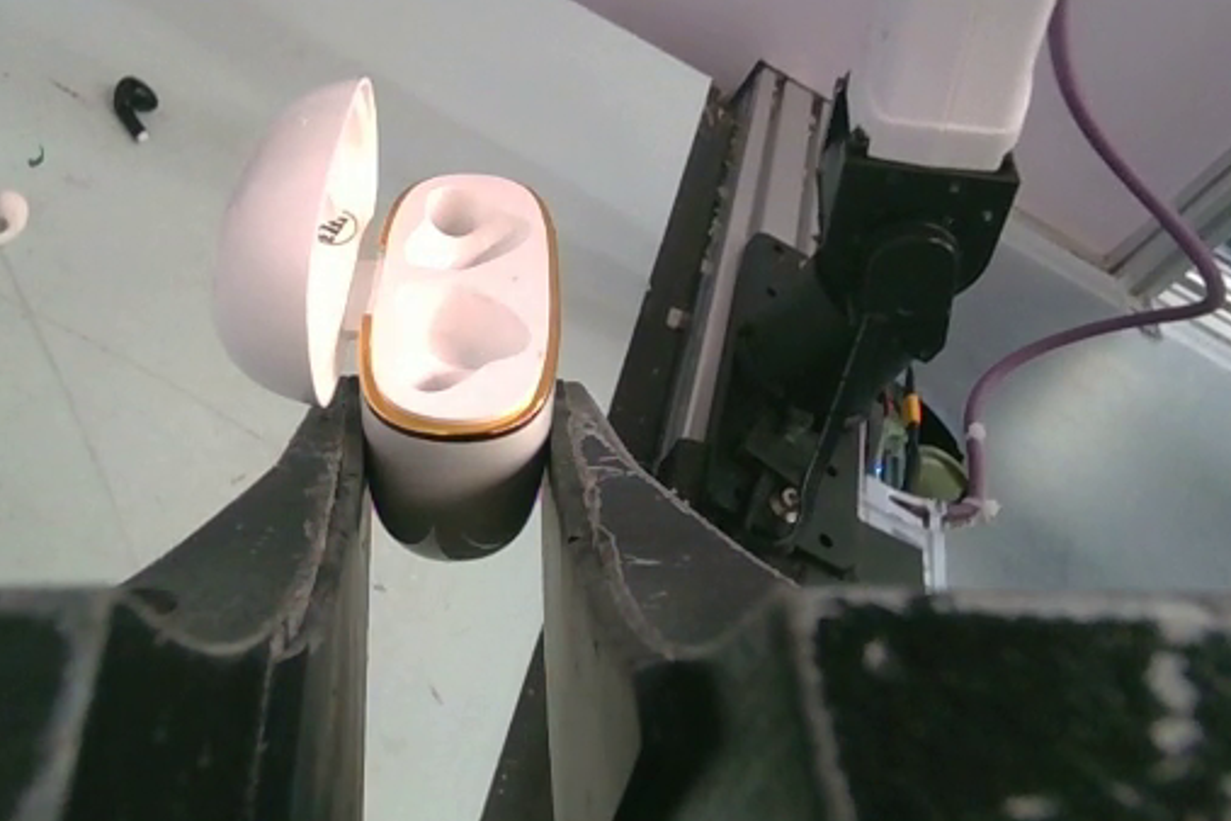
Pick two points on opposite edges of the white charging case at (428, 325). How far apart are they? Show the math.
True size ~ 4.7 cm
Edge pixels: (260, 141), (540, 448)
Apparent size = sqrt((540 - 260)**2 + (448 - 141)**2) = 416 px
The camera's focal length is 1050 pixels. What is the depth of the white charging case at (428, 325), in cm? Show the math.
Distance = focal length * true size / apparent size = 1050 * 4.7 / 416 = 11.9 cm
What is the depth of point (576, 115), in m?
0.60
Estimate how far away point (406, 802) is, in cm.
29.9
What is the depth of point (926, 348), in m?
0.41
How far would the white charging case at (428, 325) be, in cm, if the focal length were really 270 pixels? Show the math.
Distance = focal length * true size / apparent size = 270 * 4.7 / 416 = 3.1 cm
